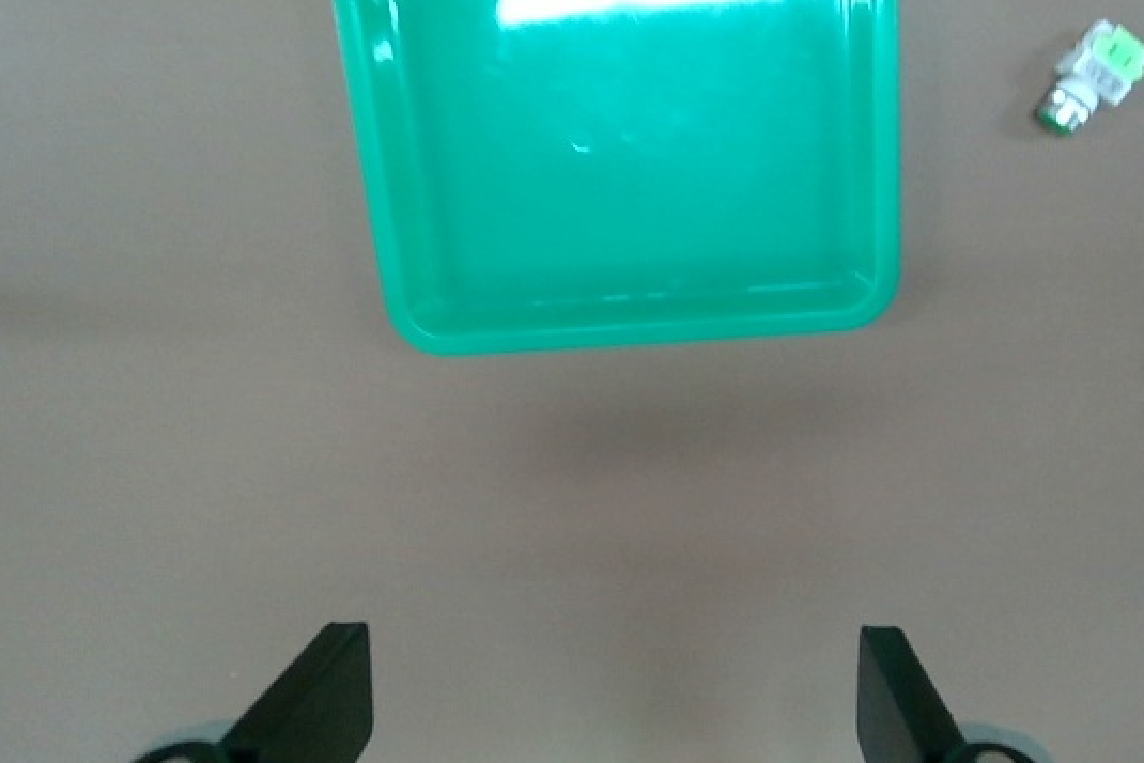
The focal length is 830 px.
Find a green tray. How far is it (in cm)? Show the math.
Location: (627, 120)
Opposite edges: (361, 145), (896, 102)
Apparent size = √((896 - 361)² + (145 - 102)²) = 537 px
Real size ≈ 32.8 cm
Depth = focal length · real size / apparent size = 830 · 32.8 / 537 = 50.7 cm
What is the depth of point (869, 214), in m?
0.521
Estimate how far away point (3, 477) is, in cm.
61.6
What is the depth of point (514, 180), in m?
0.544
